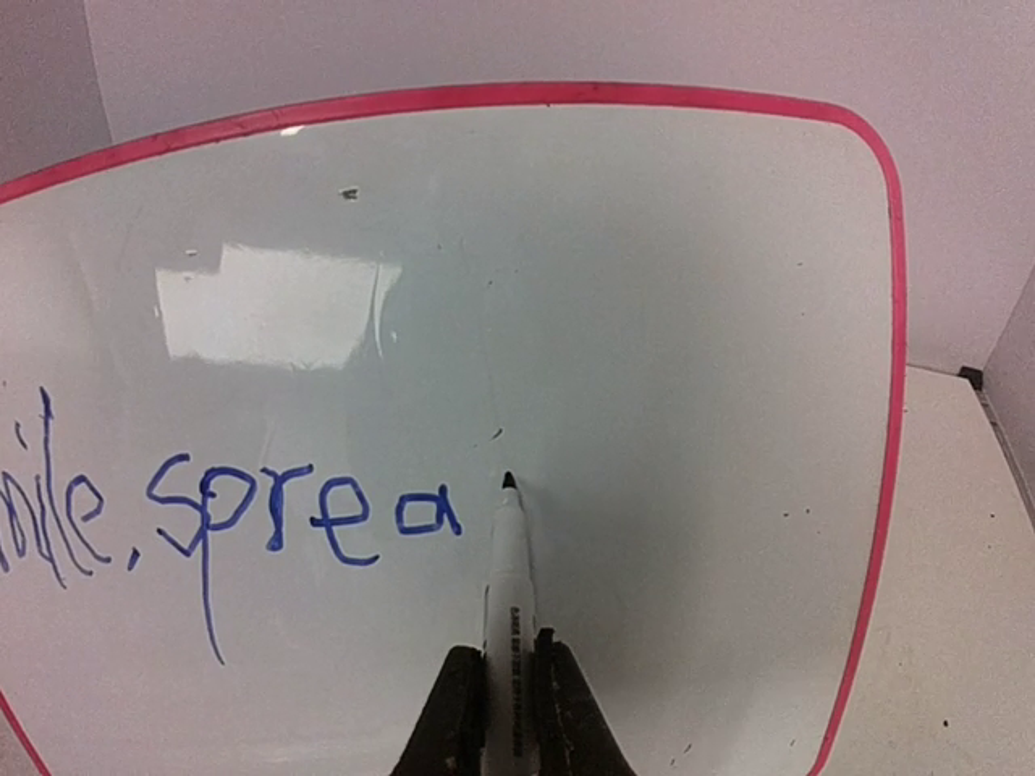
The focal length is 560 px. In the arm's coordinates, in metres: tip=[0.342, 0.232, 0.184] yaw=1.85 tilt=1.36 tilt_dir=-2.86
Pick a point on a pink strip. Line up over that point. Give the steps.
Pink strip: pixel (490, 96)
Going straight down, the gripper lands at: (517, 668)
Error right in the picture ≈ -0.004 m
Error up in the picture ≈ 0.101 m
Picture right, in the arm's axes = (cos(yaw), sin(yaw)) = (cos(1.85), sin(1.85)) = (-0.276, 0.961)
Picture up, in the arm's axes = (-sin(yaw), cos(yaw)) = (-0.961, -0.276)
Move = error right · picture right + error up · picture up = -0.004 · (-0.276, 0.961) + 0.101 · (-0.961, -0.276) = (-0.096, -0.032) m
Target = tip + move = (0.342, 0.232) + (-0.096, -0.032) = (0.246, 0.200) m
Distance to move = √((-0.096)² + (-0.032)²) = 0.101 m
Lined up to begin with (within 0.02 m)? 0.101 ≥ 0.02, so no
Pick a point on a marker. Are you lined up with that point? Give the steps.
Marker: pixel (511, 752)
Going straight down, the gripper lands at: (517, 668)
Error right in the picture ≈ -0.001 m
Error up in the picture ≈ -0.019 m
Picture right, in the arm's axes = (cos(yaw), sin(yaw)) = (cos(1.85), sin(1.85)) = (-0.276, 0.961)
Picture up, in the arm's axes = (-sin(yaw), cos(yaw)) = (-0.961, -0.276)
Move = error right · picture right + error up · picture up = -0.001 · (-0.276, 0.961) + (-0.019) · (-0.961, -0.276) = (0.019, 0.004) m
Target = tip + move = (0.342, 0.232) + (0.019, 0.004) = (0.361, 0.236) m
Distance to move = √(0.019² + 0.004²) = 0.019 m
Lined up (within 0.02 m)? 0.019 < 0.02, so yes
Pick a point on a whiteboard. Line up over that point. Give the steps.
Whiteboard: pixel (288, 340)
Going straight down, the gripper lands at: (517, 668)
Error right in the picture ≈ -0.054 m
Error up in the picture ≈ 0.068 m
Picture right, in the arm's axes = (cos(yaw), sin(yaw)) = (cos(1.85), sin(1.85)) = (-0.276, 0.961)
Picture up, in the arm's axes = (-sin(yaw), cos(yaw)) = (-0.961, -0.276)
Move = error right · picture right + error up · picture up = -0.054 · (-0.276, 0.961) + 0.068 · (-0.961, -0.276) = (-0.050, -0.071) m
Target = tip + move = (0.342, 0.232) + (-0.050, -0.071) = (0.292, 0.161) m
Distance to move = √((-0.050)² + (-0.071)²) = 0.087 m
Lined up to begin with (within 0.02 m)? 0.087 ≥ 0.02, so no
